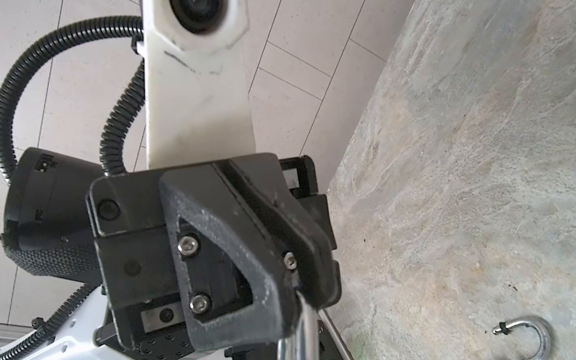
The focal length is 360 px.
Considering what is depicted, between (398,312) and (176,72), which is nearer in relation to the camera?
(176,72)

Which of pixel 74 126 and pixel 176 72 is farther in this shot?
pixel 74 126

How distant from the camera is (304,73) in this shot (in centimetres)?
62.2

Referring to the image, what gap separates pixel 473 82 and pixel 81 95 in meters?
0.517

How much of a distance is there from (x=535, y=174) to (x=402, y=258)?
15.9 centimetres

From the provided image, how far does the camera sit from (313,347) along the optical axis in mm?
80

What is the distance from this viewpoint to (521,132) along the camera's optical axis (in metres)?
0.342

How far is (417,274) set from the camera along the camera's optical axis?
39.2 centimetres

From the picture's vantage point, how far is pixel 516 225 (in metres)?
0.314

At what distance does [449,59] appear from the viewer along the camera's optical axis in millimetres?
461

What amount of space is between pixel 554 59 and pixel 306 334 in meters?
0.374

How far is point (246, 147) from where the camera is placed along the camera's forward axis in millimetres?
167

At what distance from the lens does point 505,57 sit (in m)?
0.388

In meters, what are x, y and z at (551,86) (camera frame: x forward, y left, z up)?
(0.333, -0.234, 0.074)

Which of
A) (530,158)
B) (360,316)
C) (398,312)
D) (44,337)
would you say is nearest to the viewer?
(44,337)

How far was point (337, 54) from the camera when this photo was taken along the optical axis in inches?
24.73

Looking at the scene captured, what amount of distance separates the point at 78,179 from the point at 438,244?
33.7 centimetres

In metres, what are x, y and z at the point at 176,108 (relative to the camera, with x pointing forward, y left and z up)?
(0.153, 0.045, 0.025)

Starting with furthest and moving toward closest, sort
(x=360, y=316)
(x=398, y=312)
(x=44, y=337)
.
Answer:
1. (x=360, y=316)
2. (x=398, y=312)
3. (x=44, y=337)

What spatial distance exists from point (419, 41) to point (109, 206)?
1.615 feet

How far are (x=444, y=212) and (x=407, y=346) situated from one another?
5.61 inches

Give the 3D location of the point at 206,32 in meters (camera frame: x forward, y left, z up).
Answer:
(0.150, 0.031, 0.051)
